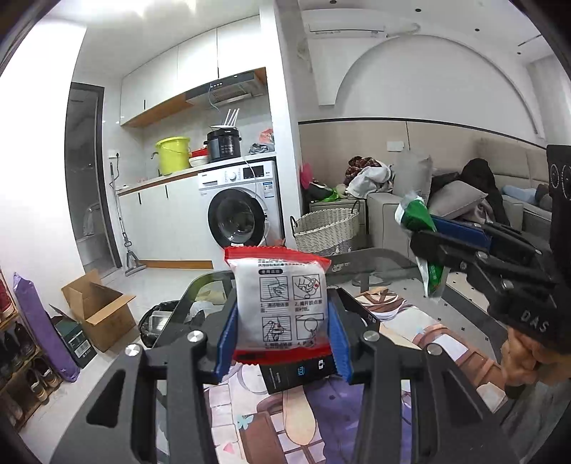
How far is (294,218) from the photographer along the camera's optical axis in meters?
1.511

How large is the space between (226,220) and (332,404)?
1.498m

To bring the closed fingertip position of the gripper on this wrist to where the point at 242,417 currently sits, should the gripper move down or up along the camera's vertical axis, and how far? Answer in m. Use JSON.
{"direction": "down", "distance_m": 0.194}

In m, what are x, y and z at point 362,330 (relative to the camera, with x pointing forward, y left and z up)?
(0.079, -0.032, -0.038)

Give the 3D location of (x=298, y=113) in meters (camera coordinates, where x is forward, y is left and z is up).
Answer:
(1.765, -0.131, 1.121)

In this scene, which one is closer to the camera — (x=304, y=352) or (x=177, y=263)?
(x=304, y=352)

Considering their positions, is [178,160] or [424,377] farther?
[178,160]

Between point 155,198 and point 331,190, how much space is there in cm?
153.3

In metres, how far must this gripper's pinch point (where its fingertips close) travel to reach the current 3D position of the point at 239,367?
0.248

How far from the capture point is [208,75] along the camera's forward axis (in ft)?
4.690

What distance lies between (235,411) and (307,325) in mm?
230

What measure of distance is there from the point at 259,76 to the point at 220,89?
36.0cm

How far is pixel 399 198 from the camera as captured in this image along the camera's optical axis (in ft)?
4.083

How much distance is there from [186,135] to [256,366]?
234.3 cm

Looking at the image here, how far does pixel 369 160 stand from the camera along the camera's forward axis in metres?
1.621

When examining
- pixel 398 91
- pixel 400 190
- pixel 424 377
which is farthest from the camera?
pixel 398 91

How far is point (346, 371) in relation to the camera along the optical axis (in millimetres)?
66

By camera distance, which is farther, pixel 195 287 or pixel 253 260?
pixel 195 287

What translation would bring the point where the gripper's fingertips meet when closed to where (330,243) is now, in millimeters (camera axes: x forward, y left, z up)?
(1121, -269, -3)

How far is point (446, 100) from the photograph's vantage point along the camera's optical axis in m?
1.400

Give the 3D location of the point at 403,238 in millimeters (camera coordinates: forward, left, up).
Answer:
(1190, -724, -7)

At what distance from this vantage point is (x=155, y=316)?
60.8 cm

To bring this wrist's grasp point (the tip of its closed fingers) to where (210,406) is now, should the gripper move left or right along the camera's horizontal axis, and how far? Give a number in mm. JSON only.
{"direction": "left", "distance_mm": 101}

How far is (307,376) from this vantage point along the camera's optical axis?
25.2 centimetres

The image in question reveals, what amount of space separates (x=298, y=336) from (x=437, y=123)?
2337 mm

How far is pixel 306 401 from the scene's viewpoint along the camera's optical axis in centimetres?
22.6

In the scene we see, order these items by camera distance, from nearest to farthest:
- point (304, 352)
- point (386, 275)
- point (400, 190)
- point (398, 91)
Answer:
point (304, 352) → point (386, 275) → point (400, 190) → point (398, 91)
